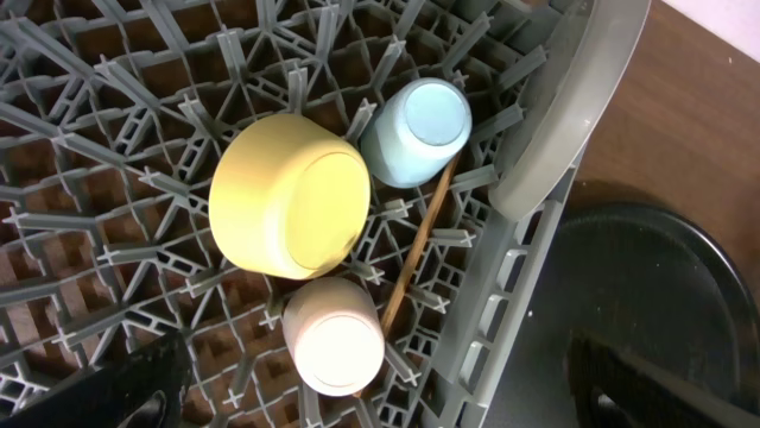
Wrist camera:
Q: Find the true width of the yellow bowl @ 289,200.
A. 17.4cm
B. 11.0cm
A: B
